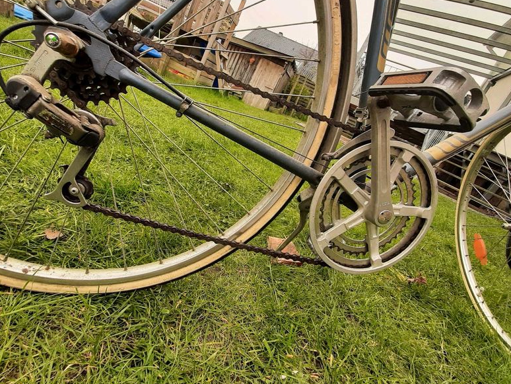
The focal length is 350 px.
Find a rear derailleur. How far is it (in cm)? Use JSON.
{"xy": [59, 114], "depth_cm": 37.2}
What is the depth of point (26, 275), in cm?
43.9
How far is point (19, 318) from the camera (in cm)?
41.0
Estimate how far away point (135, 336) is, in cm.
43.5
